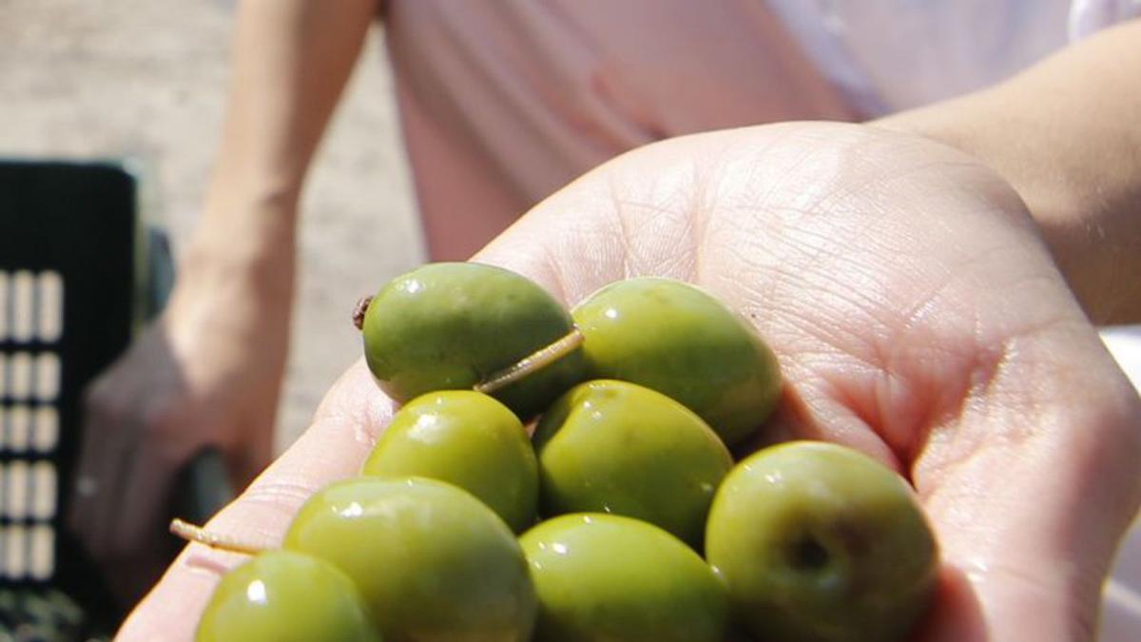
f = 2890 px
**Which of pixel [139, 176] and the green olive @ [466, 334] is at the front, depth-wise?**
The green olive @ [466, 334].

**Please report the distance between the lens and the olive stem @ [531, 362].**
34.1 cm.

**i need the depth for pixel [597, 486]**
33.1 cm.

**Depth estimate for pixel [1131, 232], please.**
40.3 cm.

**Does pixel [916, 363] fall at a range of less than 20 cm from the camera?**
No.

